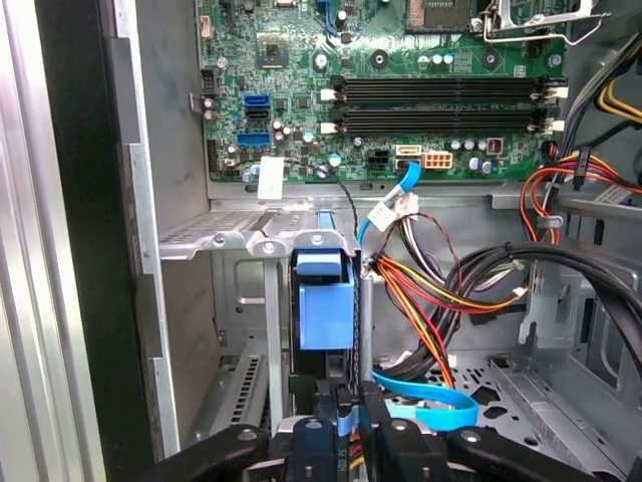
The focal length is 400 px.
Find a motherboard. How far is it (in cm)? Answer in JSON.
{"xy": [364, 89], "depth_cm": 26.3}
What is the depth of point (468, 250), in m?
0.305
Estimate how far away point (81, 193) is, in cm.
12.7
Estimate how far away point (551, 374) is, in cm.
28.9
